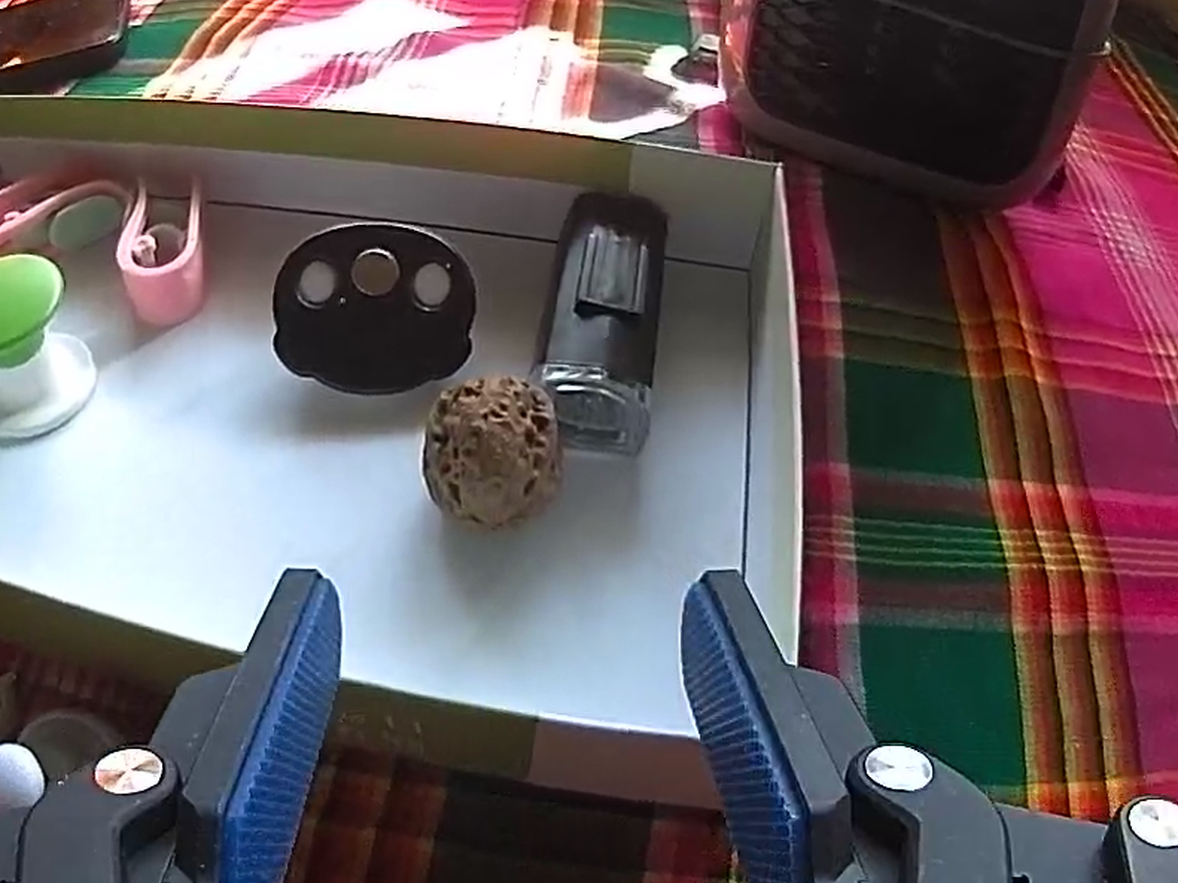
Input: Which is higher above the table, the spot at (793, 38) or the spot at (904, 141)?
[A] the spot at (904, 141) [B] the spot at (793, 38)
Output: [B] the spot at (793, 38)
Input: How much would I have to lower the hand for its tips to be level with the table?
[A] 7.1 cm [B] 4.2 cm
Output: [B] 4.2 cm
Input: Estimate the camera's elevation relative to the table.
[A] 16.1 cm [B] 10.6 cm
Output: [A] 16.1 cm
